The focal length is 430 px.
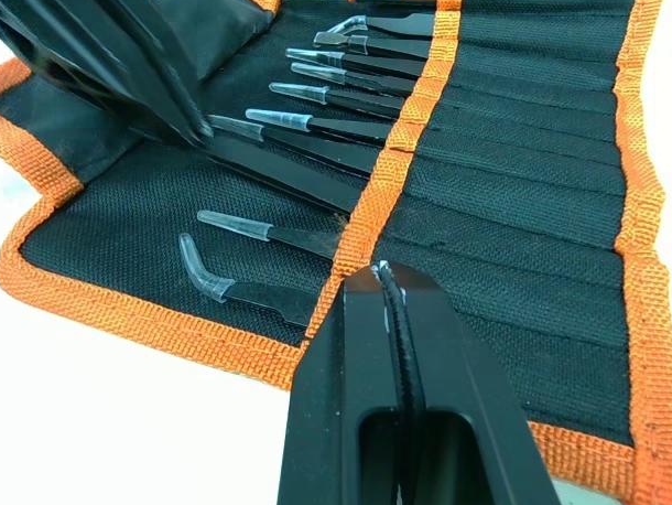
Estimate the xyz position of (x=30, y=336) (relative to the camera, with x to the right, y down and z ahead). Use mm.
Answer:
(-76, 21, 109)

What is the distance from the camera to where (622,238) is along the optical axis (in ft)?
0.355

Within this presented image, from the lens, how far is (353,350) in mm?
64

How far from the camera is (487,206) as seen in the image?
0.119 m

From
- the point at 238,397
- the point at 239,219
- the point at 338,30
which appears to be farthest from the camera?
the point at 338,30

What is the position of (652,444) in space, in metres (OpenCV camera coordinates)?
(0.059, 0.036, 0.080)

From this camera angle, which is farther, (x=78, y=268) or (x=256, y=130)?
(x=256, y=130)

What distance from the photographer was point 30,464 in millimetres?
93

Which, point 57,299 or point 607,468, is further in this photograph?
point 57,299

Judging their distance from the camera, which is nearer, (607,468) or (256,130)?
(607,468)

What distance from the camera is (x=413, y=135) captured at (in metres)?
0.141

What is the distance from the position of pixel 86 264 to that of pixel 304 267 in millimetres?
59

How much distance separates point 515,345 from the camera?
0.313ft

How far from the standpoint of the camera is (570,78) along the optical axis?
15.6 cm

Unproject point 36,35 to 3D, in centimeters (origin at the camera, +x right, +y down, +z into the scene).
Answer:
(-7.3, -5.3, 10.6)

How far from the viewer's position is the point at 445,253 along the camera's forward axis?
11.2cm

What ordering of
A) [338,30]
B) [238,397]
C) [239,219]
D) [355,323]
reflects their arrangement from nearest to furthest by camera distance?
[355,323] < [238,397] < [239,219] < [338,30]

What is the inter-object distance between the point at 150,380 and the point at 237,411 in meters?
0.023

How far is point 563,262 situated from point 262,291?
2.95 inches

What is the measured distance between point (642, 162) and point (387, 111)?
79 millimetres

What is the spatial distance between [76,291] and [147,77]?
61 mm

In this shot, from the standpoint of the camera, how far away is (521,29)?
0.550 feet
